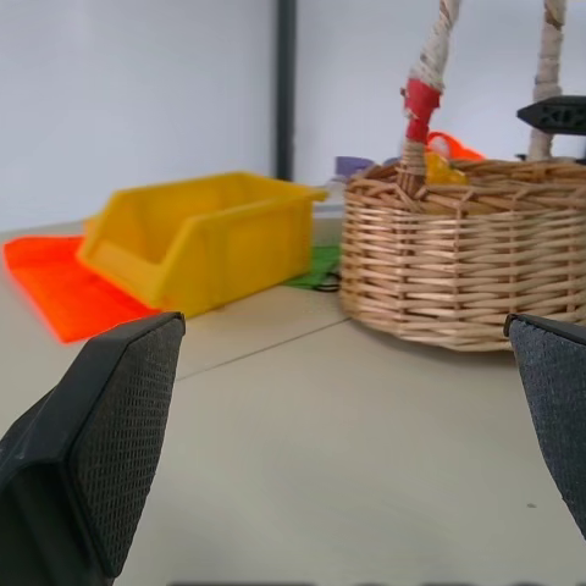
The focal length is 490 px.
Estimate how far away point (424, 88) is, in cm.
28.7
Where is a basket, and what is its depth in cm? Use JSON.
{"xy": [189, 247], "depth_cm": 33.9}
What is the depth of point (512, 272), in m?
0.280
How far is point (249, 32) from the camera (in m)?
0.876
